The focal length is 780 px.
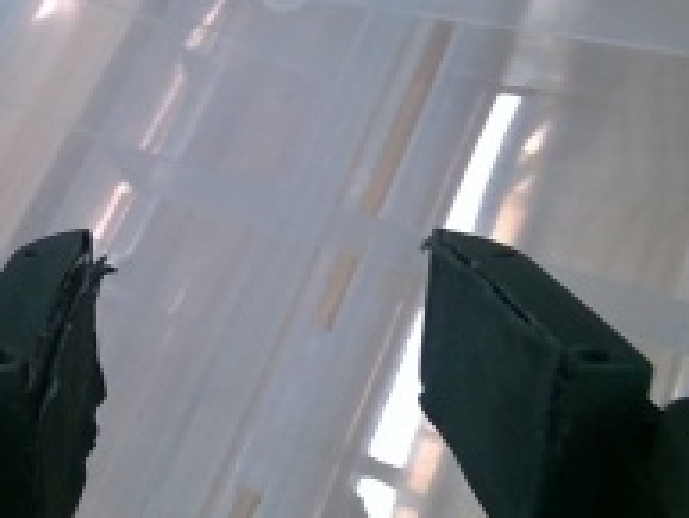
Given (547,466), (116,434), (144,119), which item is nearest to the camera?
(547,466)

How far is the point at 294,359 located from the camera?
333 millimetres

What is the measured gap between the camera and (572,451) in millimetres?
78

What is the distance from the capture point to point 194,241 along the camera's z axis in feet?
1.18

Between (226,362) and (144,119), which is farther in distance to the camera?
(144,119)

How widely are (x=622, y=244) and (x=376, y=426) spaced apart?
12.1 cm

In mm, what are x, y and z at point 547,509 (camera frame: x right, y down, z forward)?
(19, 24, 81)

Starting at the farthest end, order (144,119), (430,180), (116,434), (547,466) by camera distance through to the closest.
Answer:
(144,119) → (430,180) → (116,434) → (547,466)

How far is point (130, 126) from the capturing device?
392 mm

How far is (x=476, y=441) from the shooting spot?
93mm

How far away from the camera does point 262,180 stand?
36.9 centimetres

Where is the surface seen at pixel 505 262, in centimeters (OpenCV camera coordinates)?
(1.8, 0.0, 9.7)

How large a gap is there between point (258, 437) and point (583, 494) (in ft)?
0.83

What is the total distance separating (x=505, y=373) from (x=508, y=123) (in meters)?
0.29

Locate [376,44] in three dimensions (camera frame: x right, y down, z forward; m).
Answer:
(0.014, -0.105, 0.389)

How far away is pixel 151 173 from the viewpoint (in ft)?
1.24

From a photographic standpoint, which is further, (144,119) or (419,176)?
(144,119)

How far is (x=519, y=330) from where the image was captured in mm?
85

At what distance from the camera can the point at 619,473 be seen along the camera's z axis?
0.08 meters

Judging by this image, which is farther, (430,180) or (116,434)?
(430,180)

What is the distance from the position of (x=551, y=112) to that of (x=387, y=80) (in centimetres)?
7.4

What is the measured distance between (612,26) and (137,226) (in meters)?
0.23

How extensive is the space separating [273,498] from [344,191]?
0.456ft
